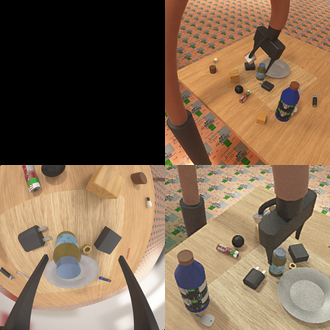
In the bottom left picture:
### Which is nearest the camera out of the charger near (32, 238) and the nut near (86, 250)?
The charger

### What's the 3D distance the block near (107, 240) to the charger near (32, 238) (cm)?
14.8 cm

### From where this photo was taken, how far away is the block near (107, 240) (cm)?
14.7 cm

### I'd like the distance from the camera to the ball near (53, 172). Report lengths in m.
0.058 m

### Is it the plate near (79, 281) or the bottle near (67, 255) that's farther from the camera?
The plate

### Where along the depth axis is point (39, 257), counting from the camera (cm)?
16.0 cm

